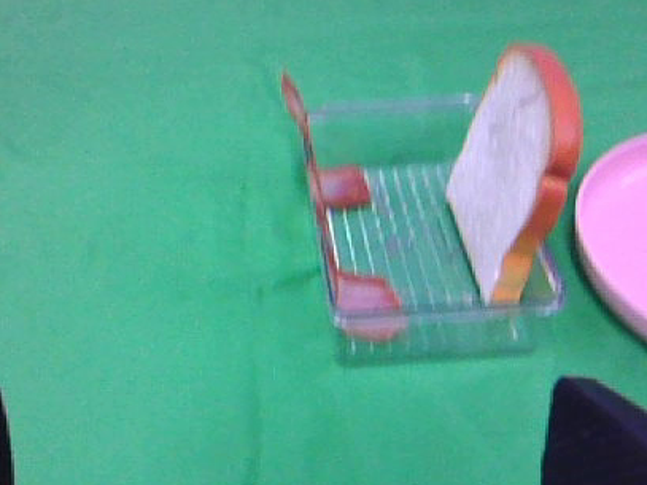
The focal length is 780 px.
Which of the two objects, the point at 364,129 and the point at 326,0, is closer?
the point at 364,129

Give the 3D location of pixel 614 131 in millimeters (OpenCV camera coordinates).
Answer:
(227, -88, 634)

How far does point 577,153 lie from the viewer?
1.399 ft

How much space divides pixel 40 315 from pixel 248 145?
0.211 metres

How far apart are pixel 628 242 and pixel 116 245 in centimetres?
34.4

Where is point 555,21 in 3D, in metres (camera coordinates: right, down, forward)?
(0.216, -0.206, 0.748)

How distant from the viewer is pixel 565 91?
1.423ft

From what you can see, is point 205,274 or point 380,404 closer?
point 380,404

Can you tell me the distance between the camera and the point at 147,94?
651 millimetres

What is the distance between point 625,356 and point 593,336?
2.1 cm

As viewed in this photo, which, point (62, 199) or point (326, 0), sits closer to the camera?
point (62, 199)

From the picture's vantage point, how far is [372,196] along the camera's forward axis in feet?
1.884

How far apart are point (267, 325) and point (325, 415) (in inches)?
2.84

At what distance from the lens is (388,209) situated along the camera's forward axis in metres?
0.564

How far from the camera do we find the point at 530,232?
1.496ft

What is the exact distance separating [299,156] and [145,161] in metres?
0.118

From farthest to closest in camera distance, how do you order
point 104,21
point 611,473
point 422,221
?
point 104,21 > point 422,221 > point 611,473

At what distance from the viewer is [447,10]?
75.7 cm

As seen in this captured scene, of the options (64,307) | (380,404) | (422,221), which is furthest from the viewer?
(422,221)

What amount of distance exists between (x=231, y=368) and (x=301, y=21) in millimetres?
394

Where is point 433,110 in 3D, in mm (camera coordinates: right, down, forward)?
(79, -96, 574)

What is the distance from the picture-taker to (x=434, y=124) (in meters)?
0.581

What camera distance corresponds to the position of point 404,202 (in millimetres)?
570
